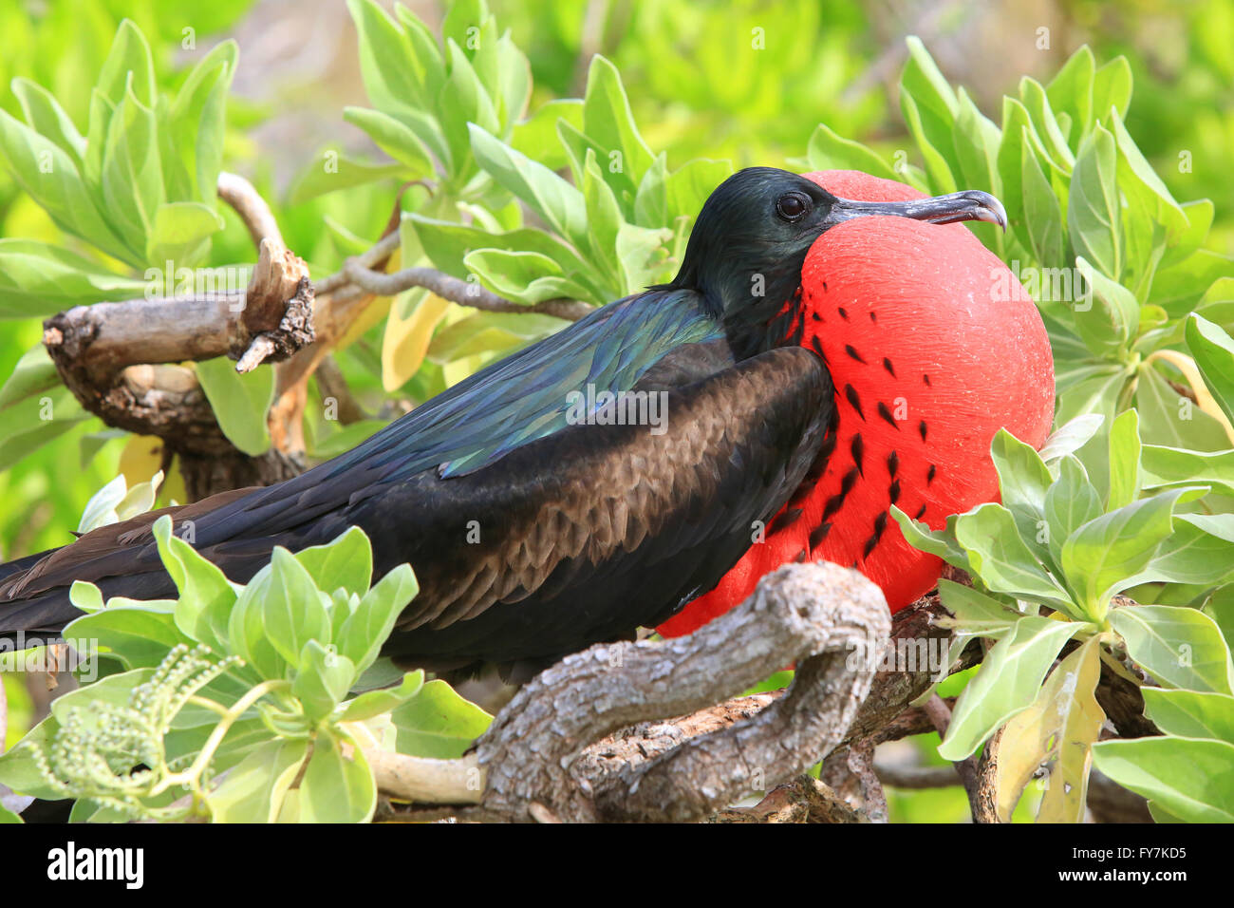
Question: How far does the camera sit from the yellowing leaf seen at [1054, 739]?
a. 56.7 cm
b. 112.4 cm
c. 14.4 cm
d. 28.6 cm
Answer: b.

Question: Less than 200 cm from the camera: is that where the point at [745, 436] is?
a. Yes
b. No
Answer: a.

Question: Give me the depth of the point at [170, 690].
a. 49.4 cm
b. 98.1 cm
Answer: b.

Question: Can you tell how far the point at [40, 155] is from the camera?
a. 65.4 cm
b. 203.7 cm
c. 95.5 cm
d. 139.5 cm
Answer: d.

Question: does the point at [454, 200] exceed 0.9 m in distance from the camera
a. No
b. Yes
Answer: b.

